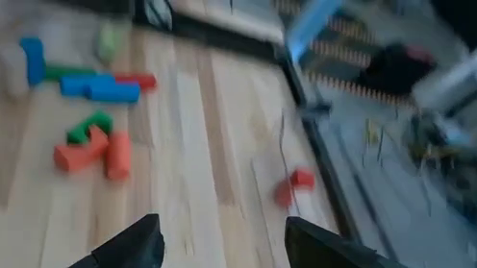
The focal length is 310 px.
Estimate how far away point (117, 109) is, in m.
0.475
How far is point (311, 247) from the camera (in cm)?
8.7
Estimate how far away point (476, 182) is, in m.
2.871
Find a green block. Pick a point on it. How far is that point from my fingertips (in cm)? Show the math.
Where the fingertips would meet: at (227, 229), depth ≈ 10.9 cm
Green block: at (99, 119), depth ≈ 41.6 cm
Forward = object depth - fingertip depth = 41.6 - 10.9 = 30.7 cm
Right of the fingertips ≈ -14.1 cm
Down from the fingertips ≈ -9.4 cm
Straight-line distance = √(forward² + right² + down²) = √(30.7² + (-14.1)² + (-9.4)²) = 35.1 cm
